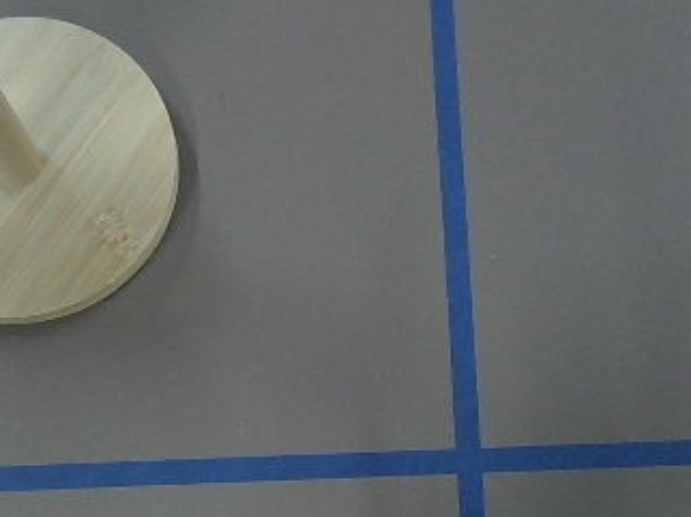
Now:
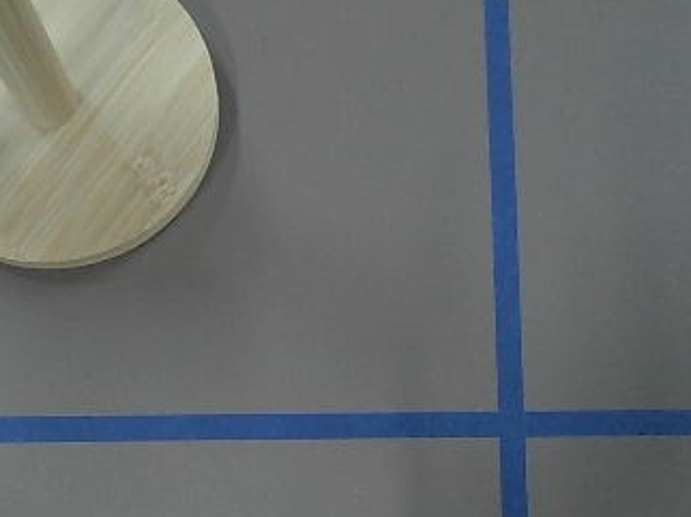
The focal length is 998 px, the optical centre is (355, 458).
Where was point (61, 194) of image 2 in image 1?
[27, 251]
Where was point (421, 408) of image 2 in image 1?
[381, 448]
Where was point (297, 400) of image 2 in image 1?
[260, 443]
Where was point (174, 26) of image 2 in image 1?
[133, 87]
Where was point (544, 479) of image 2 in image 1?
[501, 513]
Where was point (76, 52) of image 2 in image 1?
[39, 116]
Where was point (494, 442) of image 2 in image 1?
[452, 479]
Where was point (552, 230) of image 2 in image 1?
[503, 272]
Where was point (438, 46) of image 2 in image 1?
[389, 97]
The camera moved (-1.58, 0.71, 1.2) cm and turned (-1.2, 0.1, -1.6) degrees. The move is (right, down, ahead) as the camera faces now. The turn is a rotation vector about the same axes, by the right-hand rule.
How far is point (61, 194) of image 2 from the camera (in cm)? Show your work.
Same point in image 1: (27, 251)
Lens distortion: small
With the camera's turn undone = (27, 251) rotated by (1.2, -0.1, 1.6) degrees = (30, 220)
Disparity in x = 30 − 61 = -31 px
Pixels from centre = 30 − 355 = -325 px
Depth = (focal length × move right − pixels from centre × move ahead) ÷ disparity = (998 × (-1.58) − (-325) × 1.2) ÷ (-31) = (-1576.84 − (-390)) ÷ (-31) = -1186.84 ÷ (-31) = 38.3 cm
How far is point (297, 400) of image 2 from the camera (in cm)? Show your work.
Same point in image 1: (260, 443)
Lens distortion: small
With the camera's turn undone = (260, 443) rotated by (1.2, -0.1, 1.6) degrees = (259, 419)
Disparity in x = 259 − 297 = -38 px
Pixels from centre = 259 − 355 = -96 px
Depth = (focal length × move right − pixels from centre × move ahead) ÷ disparity = (998 × (-1.58) − (-96) × 1.2) ÷ (-38) = (-1576.84 − (-115.2)) ÷ (-38) = -1461.64 ÷ (-38) = 38.5 cm
